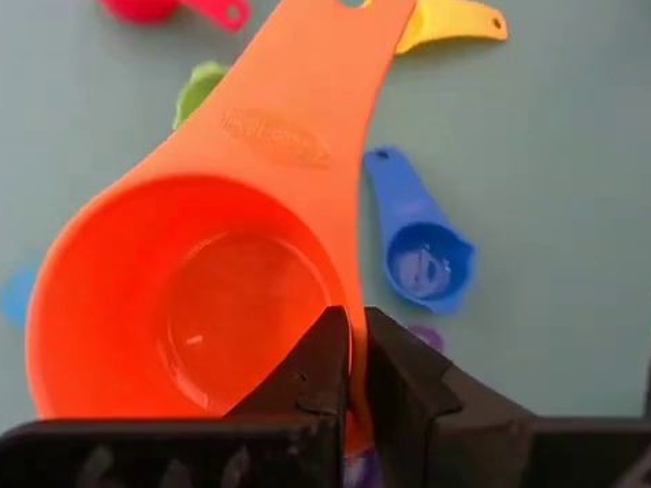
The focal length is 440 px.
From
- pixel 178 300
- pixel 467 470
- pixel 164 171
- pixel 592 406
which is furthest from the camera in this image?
pixel 592 406

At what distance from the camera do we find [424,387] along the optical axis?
0.066 metres

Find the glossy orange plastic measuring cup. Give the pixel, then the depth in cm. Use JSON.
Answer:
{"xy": [207, 291], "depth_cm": 13.0}

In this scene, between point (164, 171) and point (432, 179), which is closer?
point (164, 171)

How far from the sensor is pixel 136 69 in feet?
1.128

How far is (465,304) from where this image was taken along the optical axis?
0.318 m

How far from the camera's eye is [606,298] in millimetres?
325

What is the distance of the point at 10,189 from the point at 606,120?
46.2 cm

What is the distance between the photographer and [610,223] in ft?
1.113

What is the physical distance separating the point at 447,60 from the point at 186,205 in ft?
1.039

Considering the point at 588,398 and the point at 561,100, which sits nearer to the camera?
the point at 588,398

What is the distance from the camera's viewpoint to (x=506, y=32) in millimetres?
364

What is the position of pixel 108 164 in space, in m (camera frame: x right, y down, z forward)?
(-0.162, -0.059, 0.325)

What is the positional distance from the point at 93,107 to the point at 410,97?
0.246 metres

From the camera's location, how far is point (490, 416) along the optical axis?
0.189 feet

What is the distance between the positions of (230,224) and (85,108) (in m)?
0.278

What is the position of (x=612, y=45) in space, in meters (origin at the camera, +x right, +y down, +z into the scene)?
(0.239, -0.166, 0.375)

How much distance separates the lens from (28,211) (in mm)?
313
